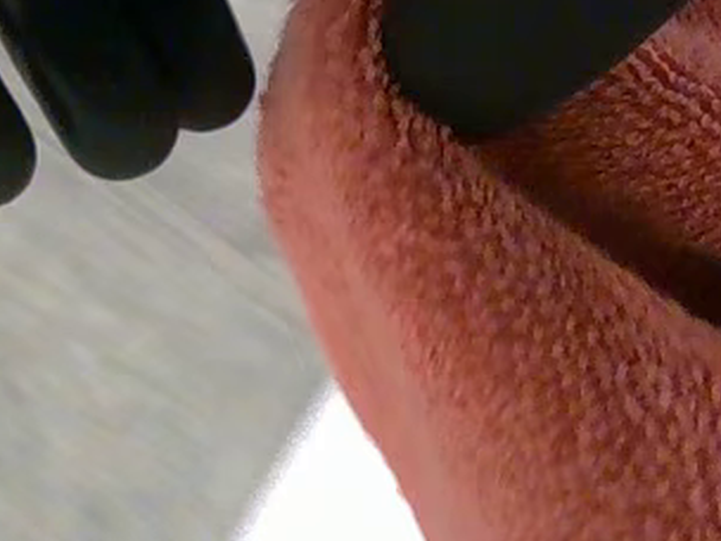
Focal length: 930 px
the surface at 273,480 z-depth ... 71 centimeters.
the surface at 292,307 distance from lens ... 73 centimeters.
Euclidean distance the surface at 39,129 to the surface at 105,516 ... 28 centimeters.
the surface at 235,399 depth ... 70 centimeters.
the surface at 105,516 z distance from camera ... 66 centimeters.
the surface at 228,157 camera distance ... 71 centimeters.
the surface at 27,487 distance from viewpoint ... 64 centimeters.
